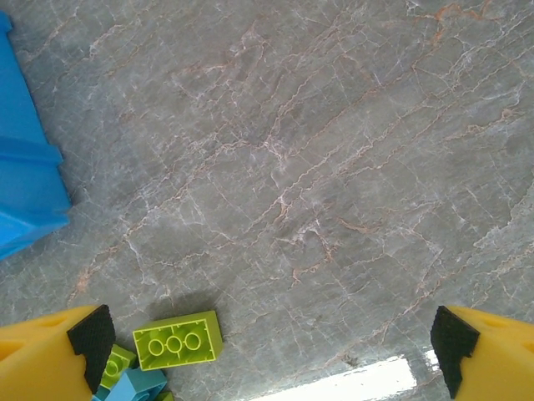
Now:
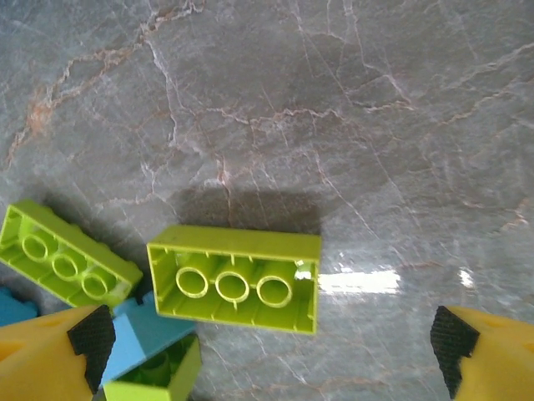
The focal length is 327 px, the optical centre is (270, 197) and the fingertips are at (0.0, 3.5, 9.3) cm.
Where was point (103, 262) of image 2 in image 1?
[115, 351]
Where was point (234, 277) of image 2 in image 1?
[174, 339]
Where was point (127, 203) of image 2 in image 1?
[125, 317]
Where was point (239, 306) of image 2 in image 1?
[181, 355]
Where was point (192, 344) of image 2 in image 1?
[167, 396]
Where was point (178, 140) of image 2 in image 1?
[145, 279]
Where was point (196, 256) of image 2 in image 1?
[157, 333]
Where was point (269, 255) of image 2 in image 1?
[186, 322]
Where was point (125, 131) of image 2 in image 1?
[121, 281]
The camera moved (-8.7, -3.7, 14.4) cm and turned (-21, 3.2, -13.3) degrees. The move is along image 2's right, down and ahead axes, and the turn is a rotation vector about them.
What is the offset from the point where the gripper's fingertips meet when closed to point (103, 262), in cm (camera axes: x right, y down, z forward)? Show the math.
In image 1: (115, 351)
Lens distortion: small
With the camera's turn undone = (115, 351) rotated by (21, -3.2, 13.3) degrees = (88, 186)
Shift in y = 186 - 262 = -76 px
Pixels from centre = 186 - 197 = -11 px
Depth = (focal length * move down - pixels from centre * move ahead) / shift = (327 * (-3.7) - (-11) * 14.4) / (-76) = (-1209.9 - (-158.4)) / (-76) = -1051.5 / (-76) = 13.8 cm
Right of the camera = (x - centre x) * depth / focal length = (103 - 270) * 13.8 / 327 = -7.0 cm
Down from the camera = (y - centre y) * depth / focal length = (262 - 197) * 13.8 / 327 = 2.7 cm
Offset = (right, down, depth) - fingertips = (-7.0, 2.7, 13.8) - (0.0, 3.5, 9.3) = (-7.0, -0.8, 4.5) cm
Would the fingertips close on that exact spot? no
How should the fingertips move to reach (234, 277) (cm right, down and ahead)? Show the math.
In image 1: (174, 339)
Lens distortion: small
With the camera's turn undone = (174, 339) rotated by (21, -3.2, 13.3) degrees = (146, 188)
Shift in y = 188 - 277 = -89 px
Pixels from centre = 188 - 197 = -9 px
Depth = (focal length * move down - pixels from centre * move ahead) / shift = (327 * (-3.7) - (-9) * 14.4) / (-89) = (-1209.9 - (-129.6)) / (-89) = -1080.3 / (-89) = 12.1 cm
Right of the camera = (x - centre x) * depth / focal length = (234 - 270) * 12.1 / 327 = -1.3 cm
Down from the camera = (y - centre y) * depth / focal length = (277 - 197) * 12.1 / 327 = 3.0 cm
Offset = (right, down, depth) - fingertips = (-1.3, 3.0, 12.1) - (0.0, 3.5, 9.3) = (-1.3, -0.5, 2.8) cm
Would the fingertips close on that exact spot? no
